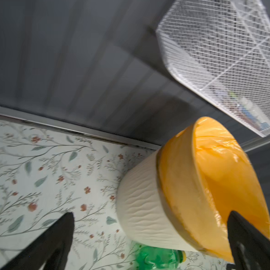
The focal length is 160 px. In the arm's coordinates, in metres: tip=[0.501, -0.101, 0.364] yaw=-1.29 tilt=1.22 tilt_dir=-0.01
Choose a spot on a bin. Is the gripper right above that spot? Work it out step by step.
Bin: at (142, 209)
Spot straight below the gripper: (44, 249)
Offset right in the image ≈ 0.149 m
Offset up in the image ≈ 0.064 m
Image right, in the arm's axes = (cos(yaw), sin(yaw)) = (cos(-1.29), sin(-1.29)) = (0.277, -0.961)
Image up, in the arm's axes = (-sin(yaw), cos(yaw)) = (0.961, 0.277)
Move = offset right × image right + offset up × image up = 0.149 × (0.277, -0.961) + 0.064 × (0.961, 0.277) = (0.103, -0.125) m
Goal = tip + move = (0.501, -0.101) + (0.103, -0.125) = (0.604, -0.226) m
Distance to move = √(0.103² + (-0.125)²) = 0.162 m
Lined up (within 0.02 m)? 0.162 ≥ 0.02, so no
